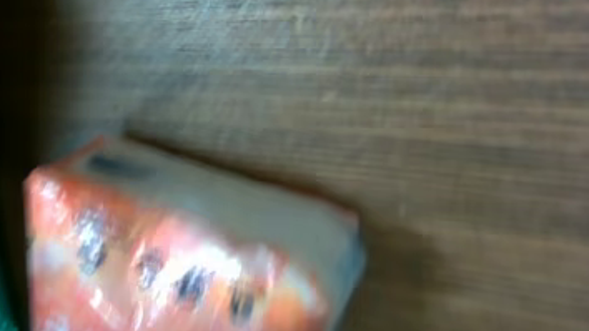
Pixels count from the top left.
(1) Please report the distance between the lens and the surface at (490, 102). Round it.
Solution: 8 cm
(2) Which is the far one, the surface at (508, 12) or the surface at (183, 137)?
Solution: The surface at (183, 137)
(3) Camera distance of the surface at (561, 213)? Round it.
Solution: 9 cm
(4) How much distance lies between the surface at (508, 12) and the surface at (225, 323), point to point? Round it.
Solution: 6 cm
